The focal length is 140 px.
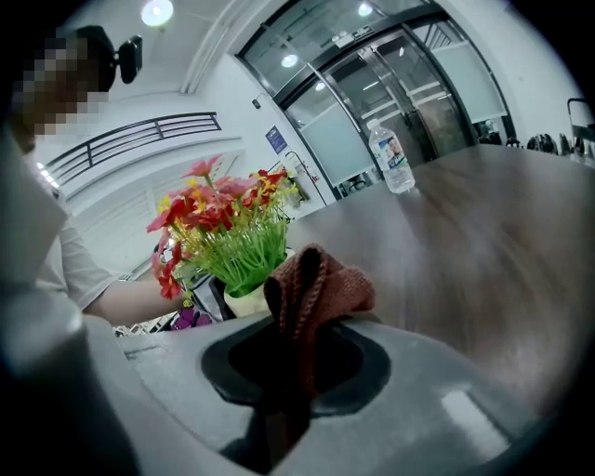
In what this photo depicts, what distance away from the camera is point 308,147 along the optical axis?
87.87 inches

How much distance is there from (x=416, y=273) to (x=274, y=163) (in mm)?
2705

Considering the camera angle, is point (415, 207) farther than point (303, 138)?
No

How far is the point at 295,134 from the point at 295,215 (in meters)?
1.467

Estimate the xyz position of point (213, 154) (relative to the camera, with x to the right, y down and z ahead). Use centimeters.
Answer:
(-145.7, -143.0, 198.3)

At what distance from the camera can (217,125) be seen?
2249mm

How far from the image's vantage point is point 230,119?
2.194 meters

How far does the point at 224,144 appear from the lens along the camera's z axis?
214.9 cm

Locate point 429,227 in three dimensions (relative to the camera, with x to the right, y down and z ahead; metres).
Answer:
(0.188, -0.016, 0.161)

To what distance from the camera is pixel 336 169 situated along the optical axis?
226.1cm

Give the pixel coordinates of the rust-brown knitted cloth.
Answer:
[321,284]

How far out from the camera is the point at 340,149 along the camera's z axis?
2.033 meters

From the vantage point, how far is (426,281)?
108mm

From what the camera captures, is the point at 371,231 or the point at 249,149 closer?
the point at 371,231

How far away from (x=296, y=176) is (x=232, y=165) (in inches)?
67.17

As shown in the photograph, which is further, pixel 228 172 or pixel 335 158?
pixel 228 172

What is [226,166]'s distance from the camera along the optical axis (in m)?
2.876

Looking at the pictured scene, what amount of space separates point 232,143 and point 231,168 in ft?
2.324
